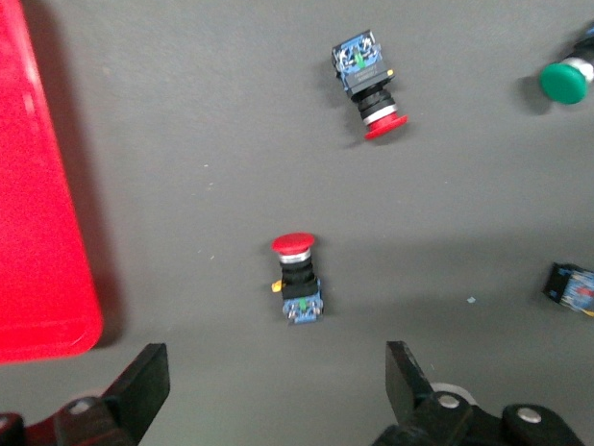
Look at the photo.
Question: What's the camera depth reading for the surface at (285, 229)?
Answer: Looking through the camera, the surface at (285, 229) is about 0.348 metres away.

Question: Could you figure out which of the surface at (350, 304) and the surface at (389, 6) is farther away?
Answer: Measured from the camera, the farther of the surface at (350, 304) and the surface at (389, 6) is the surface at (350, 304).

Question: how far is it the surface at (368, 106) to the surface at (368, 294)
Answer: The distance from the surface at (368, 106) to the surface at (368, 294) is 0.174 metres.

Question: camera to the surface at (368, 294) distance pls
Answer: In camera coordinates, the surface at (368, 294) has a depth of 0.358 metres.

